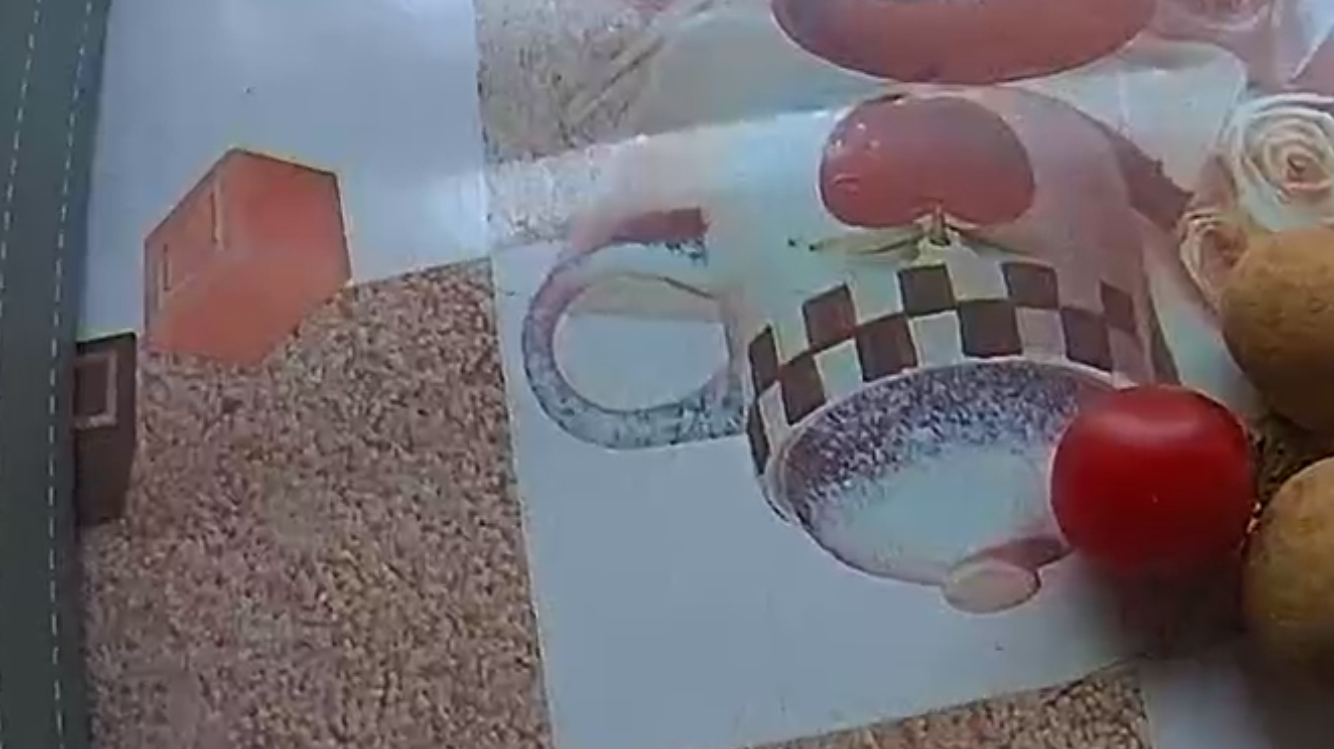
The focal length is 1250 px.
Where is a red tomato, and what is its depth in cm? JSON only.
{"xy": [1153, 472], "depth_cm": 12.5}
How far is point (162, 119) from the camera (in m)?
0.15
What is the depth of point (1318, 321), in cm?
12.6
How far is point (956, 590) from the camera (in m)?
0.14
